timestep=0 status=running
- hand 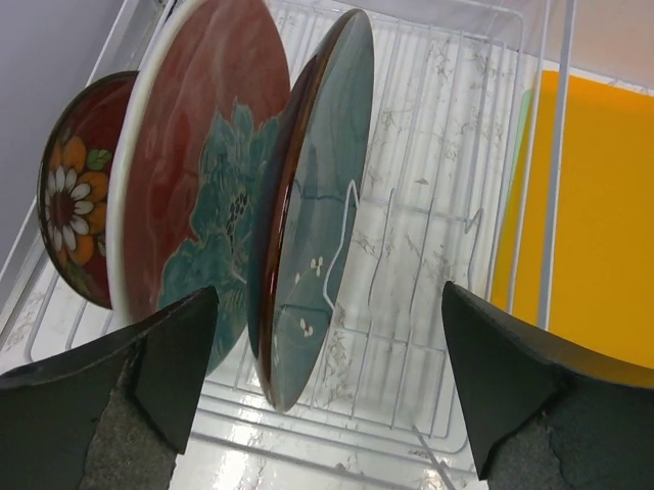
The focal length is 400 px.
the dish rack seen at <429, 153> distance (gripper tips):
26 cm
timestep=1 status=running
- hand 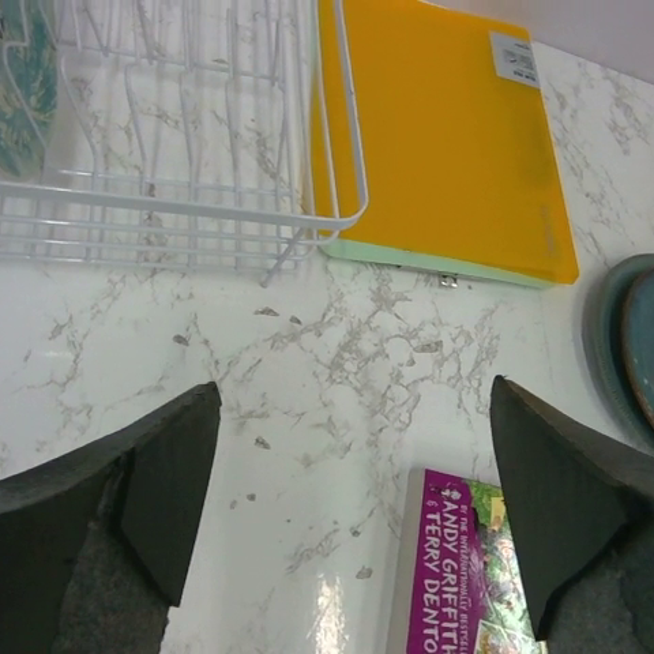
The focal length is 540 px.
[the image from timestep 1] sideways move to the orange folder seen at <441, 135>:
8 cm right
